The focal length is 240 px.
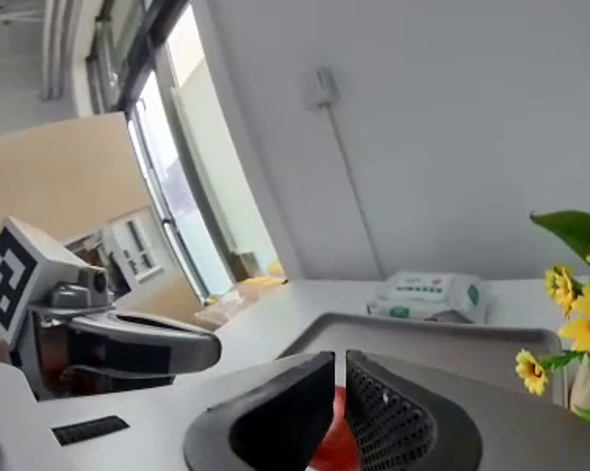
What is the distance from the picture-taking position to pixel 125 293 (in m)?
1.369

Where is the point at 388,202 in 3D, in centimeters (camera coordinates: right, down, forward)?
(22.8, -8.2, 54.5)

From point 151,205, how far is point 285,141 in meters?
1.208

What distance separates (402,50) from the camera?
0.388m

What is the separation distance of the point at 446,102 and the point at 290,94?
41.0cm

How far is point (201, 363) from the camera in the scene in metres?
0.148

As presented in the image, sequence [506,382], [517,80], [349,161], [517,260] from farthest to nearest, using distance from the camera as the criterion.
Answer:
[349,161], [517,260], [517,80], [506,382]

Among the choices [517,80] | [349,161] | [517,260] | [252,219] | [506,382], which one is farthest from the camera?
[252,219]

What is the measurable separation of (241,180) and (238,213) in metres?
0.238

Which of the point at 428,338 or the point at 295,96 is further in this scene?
the point at 295,96

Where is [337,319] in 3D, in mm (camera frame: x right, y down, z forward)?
(77, 160, 425)

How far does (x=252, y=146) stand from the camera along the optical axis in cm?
75.5

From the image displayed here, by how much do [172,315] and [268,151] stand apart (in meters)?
1.253

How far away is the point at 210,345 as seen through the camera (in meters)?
0.157

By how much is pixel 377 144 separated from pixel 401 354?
0.446 metres

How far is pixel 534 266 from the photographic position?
1.163 feet

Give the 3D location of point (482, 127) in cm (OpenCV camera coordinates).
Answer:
(35.6, -21.8, 34.8)

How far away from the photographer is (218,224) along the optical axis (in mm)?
1715

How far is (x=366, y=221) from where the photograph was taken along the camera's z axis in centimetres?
60.6

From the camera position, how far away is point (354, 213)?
622mm

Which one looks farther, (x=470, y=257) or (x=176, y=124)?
(x=176, y=124)

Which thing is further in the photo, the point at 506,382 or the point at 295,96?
the point at 295,96

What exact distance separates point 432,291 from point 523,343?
0.496ft
